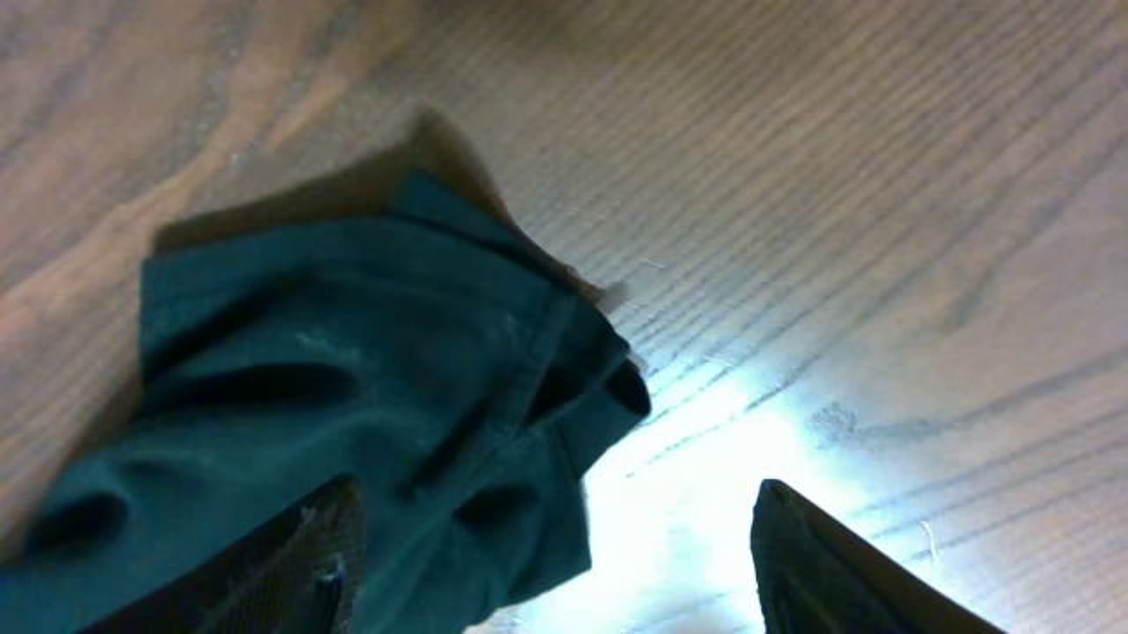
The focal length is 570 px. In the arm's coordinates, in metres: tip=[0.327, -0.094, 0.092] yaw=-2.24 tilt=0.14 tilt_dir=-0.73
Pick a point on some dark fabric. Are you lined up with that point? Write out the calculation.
Dark fabric: pixel (374, 349)
Where the gripper would land: (558, 331)
Error right in the picture ≈ -0.062 m
Error up in the picture ≈ -0.007 m
Picture right, in the arm's axes = (cos(yaw), sin(yaw)) = (cos(-2.24), sin(-2.24)) = (-0.620, -0.784)
Picture up, in the arm's axes = (-sin(yaw), cos(yaw)) = (0.784, -0.620)
Move = error right · picture right + error up · picture up = -0.062 · (-0.620, -0.784) + (-0.007) · (0.784, -0.620) = (0.033, 0.053) m
Target = tip + move = (0.327, -0.094) + (0.033, 0.053) = (0.360, -0.041) m
Length of the move = √(0.033² + 0.053²) = 0.062 m
Lined up (within 0.02 m)? 0.062 ≥ 0.02, so no
